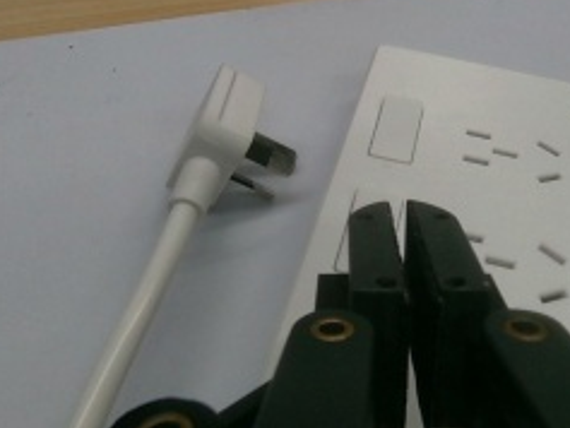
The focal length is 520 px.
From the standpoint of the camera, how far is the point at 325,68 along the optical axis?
23.2 cm

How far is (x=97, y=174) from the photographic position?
192mm

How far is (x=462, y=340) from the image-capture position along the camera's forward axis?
0.239ft

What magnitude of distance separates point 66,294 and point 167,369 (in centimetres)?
4.0

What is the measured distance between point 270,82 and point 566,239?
13.6 centimetres

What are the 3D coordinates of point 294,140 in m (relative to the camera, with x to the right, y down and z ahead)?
(0.004, -0.028, 0.203)

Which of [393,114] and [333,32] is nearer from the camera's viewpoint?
[393,114]

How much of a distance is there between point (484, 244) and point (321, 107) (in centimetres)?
10.0

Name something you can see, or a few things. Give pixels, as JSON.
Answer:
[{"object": "white cable", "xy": [128, 330]}]

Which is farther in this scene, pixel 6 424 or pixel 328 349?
pixel 6 424

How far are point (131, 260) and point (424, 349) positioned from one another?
0.112 meters

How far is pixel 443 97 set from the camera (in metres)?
0.180

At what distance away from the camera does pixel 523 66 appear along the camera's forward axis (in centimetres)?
23.5

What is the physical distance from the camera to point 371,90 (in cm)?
18.3

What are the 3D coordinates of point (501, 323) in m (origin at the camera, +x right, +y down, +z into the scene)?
(0.030, 0.015, 0.068)

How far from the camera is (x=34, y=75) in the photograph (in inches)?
8.91

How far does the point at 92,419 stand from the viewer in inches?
4.57

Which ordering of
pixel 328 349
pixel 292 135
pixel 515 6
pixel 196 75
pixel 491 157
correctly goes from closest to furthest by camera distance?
pixel 328 349 → pixel 491 157 → pixel 292 135 → pixel 196 75 → pixel 515 6
